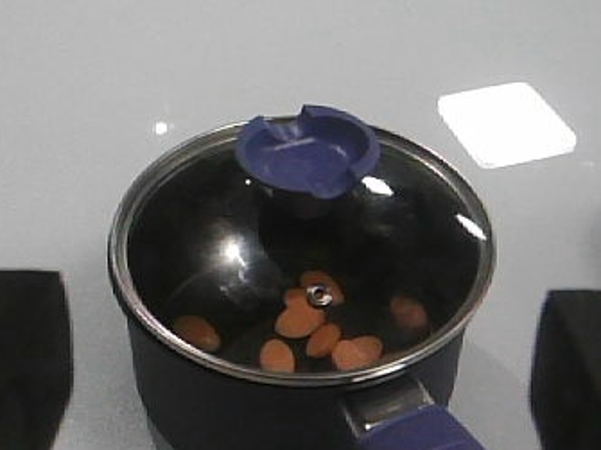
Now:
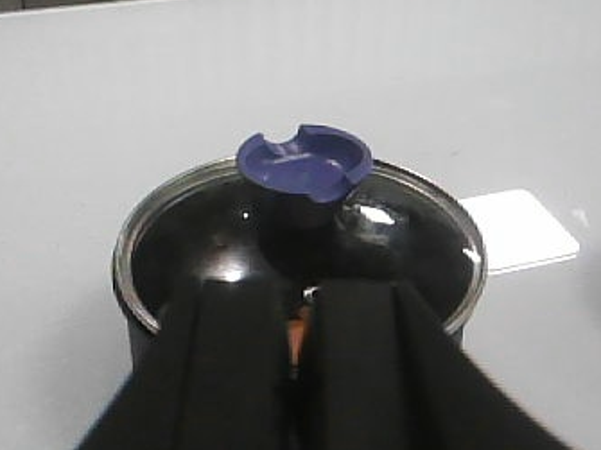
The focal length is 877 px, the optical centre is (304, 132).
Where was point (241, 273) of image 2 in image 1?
[241, 268]
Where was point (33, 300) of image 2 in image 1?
[30, 261]
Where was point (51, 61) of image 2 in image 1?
out of view
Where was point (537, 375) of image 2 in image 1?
hidden
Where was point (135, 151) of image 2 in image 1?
[131, 92]
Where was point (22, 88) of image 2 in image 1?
[13, 19]
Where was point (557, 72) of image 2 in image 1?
[569, 1]
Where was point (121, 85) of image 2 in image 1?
[115, 15]
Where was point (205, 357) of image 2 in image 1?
on the gripper
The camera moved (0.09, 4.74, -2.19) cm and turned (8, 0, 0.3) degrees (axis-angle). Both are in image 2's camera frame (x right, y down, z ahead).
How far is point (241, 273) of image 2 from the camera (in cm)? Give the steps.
Same point in image 1: (241, 268)
Lens distortion: small
Corrected for the turn = (241, 268) rotated by (-8, 0, -0.3) degrees = (240, 397)
Disparity in y = 397 - 273 = 124 px
Pixels from centre = 397 - 132 = 265 px
Depth = (focal length * move down - pixels from centre * move ahead) / disparity = (877 * 4.74 - 265 * (-2.19)) / 124 = (4156.98 - (-580.35)) / 124 = 4737.33 / 124 = 38.2 cm
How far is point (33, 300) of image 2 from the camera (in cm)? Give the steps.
Same point in image 1: (30, 261)
Lens distortion: small
Corrected for the turn = (30, 261) rotated by (-8, 0, -0.3) degrees = (22, 391)
Disparity in y = 391 - 300 = 91 px
Pixels from centre = 391 - 132 = 259 px
Depth = (focal length * move down - pixels from centre * move ahead) / disparity = (877 * 4.74 - 259 * (-2.19)) / 91 = (4156.98 - (-567.21)) / 91 = 4724.19 / 91 = 51.9 cm
